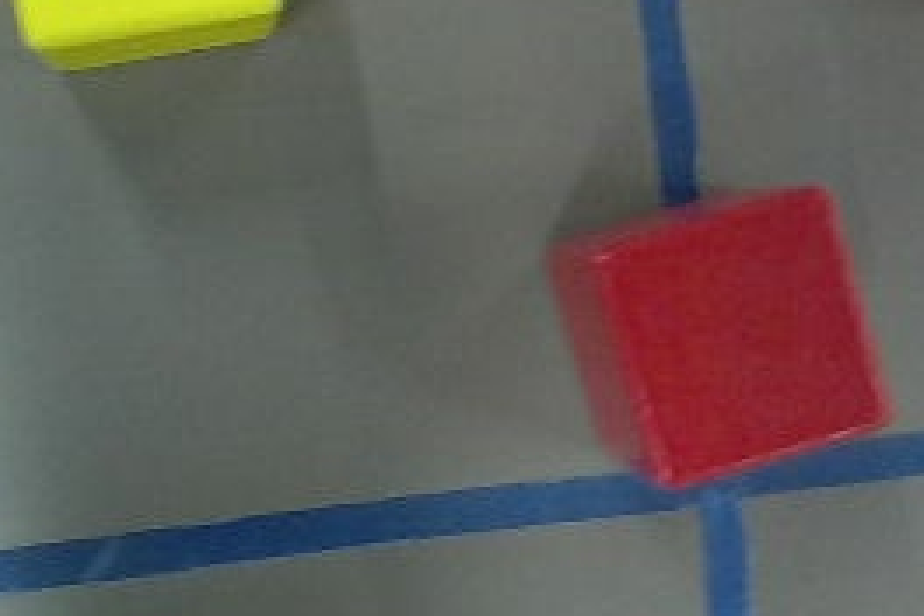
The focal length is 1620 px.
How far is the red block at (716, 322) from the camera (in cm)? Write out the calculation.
Physical span ≈ 5.0 cm
Opposite edges: (684, 210), (756, 462)
Apparent span = √((756 − 684)² + (462 − 210)²) = 262 px
Distance = focal length × physical span / apparent span = 1620 × 5.0 / 262 = 30.9 cm
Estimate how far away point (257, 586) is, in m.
0.358
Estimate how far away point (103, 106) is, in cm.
35.3
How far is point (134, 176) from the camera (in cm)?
35.4
